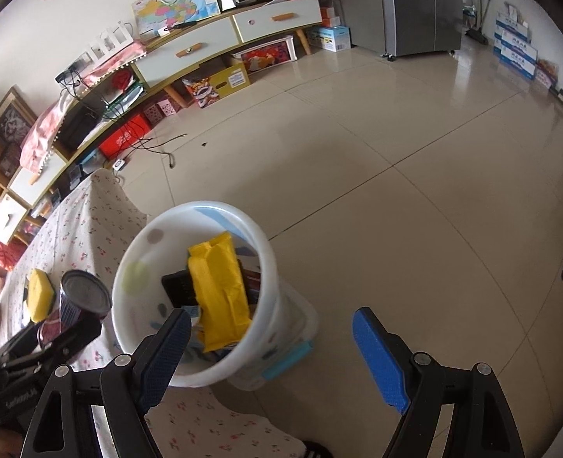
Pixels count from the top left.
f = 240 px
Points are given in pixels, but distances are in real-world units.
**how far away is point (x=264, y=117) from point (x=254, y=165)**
0.262 m

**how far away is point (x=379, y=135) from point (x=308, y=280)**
0.514 m

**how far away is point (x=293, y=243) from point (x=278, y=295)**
0.367 m

